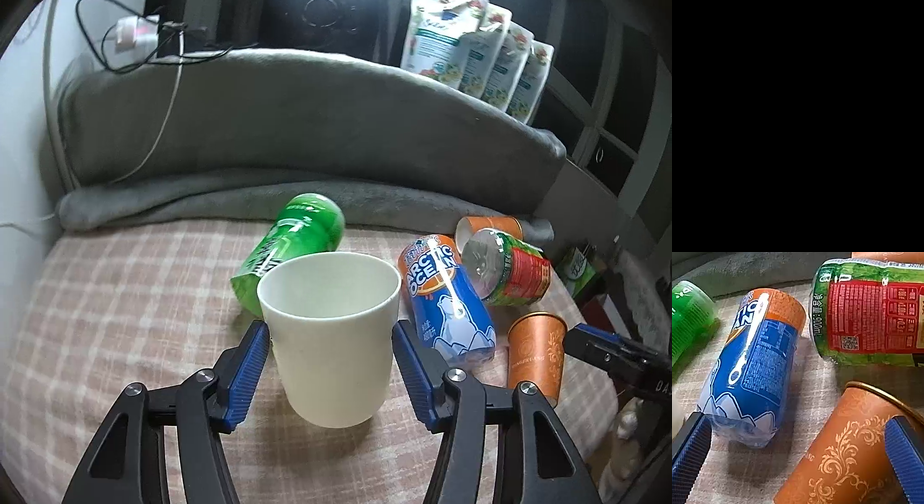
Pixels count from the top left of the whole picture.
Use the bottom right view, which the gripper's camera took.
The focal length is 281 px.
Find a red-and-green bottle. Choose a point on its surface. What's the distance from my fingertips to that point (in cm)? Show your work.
Where the fingertips would meet: pixel (797, 421), depth ≈ 12.9 cm
Red-and-green bottle: pixel (884, 315), depth ≈ 17.3 cm
Forward = object depth - fingertip depth = 17.3 - 12.9 = 4.4 cm
Right of the fingertips ≈ 5.6 cm
Down from the fingertips ≈ -5.5 cm
Total distance = √(forward² + right² + down²) = √(4.4² + 5.6² + (-5.5)²) = 9.0 cm
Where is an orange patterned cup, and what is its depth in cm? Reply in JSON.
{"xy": [852, 466], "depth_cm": 12.7}
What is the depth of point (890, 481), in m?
0.124
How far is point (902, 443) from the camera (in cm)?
9.6
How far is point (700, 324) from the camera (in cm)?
30.2
